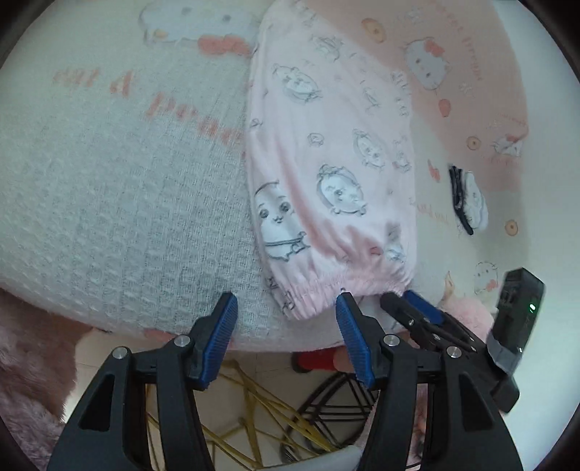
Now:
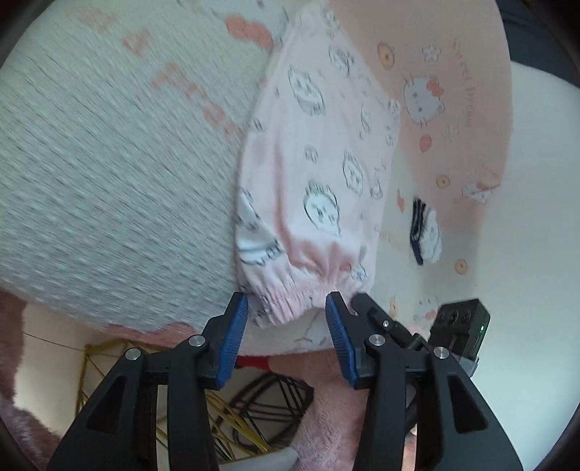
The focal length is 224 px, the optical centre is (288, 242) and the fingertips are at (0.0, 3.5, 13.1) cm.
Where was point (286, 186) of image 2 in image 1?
[294, 174]
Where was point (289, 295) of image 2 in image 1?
[312, 289]
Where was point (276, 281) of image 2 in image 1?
[299, 276]
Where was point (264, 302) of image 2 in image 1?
[287, 297]
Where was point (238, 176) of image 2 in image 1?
[245, 174]
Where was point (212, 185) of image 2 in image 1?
[220, 186]
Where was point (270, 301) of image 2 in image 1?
[293, 296]
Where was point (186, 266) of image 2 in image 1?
[209, 265]
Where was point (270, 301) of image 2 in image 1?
[294, 297]
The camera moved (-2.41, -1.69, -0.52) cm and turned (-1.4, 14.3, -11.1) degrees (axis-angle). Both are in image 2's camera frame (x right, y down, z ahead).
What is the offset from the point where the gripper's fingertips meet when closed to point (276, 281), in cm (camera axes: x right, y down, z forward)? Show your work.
In image 1: (299, 276)
Lens distortion: small
Corrected for the turn = (299, 276) rotated by (1.4, -14.3, 11.1) degrees = (236, 267)
Shift in x = 236 - 276 = -40 px
Pixels from centre = 236 - 288 = -52 px
Depth = (focal length * move right - pixels from centre * move ahead) / shift = (224 * (-2.41) - (-52) * (-0.52)) / (-40) = (-539.84 - 27.04) / (-40) = -566.88 / (-40) = 14.2 cm
Right of the camera = (x - centre x) * depth / focal length = (276 - 288) * 14.2 / 224 = -0.8 cm
Down from the camera = (y - centre y) * depth / focal length = (281 - 242) * 14.2 / 224 = 2.5 cm
From the fingertips = (right, down, depth) - fingertips = (-0.8, 2.5, 14.2) - (0.0, 3.5, 13.1) = (-0.8, -1.0, 1.1) cm
Is that point where the fingertips would close? maybe
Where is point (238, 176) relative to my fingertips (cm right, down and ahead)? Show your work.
In image 1: (245, 174)
Lens distortion: small
Corrected for the turn = (245, 174) rotated by (1.4, -14.3, 11.1) degrees = (199, 149)
Shift in x = 199 - 238 = -39 px
Pixels from centre = 199 - 288 = -89 px
Depth = (focal length * move right - pixels from centre * move ahead) / shift = (224 * (-2.41) - (-89) * (-0.52)) / (-39) = (-539.84 - 46.28) / (-39) = -586.12 / (-39) = 15.0 cm
Right of the camera: about -3.5 cm
Down from the camera: about -4.7 cm
From the fingertips = (right, down, depth) - fingertips = (-3.5, -4.7, 15.0) - (0.0, 3.5, 13.1) = (-3.5, -8.2, 1.9) cm
Is that point where the fingertips would close? no
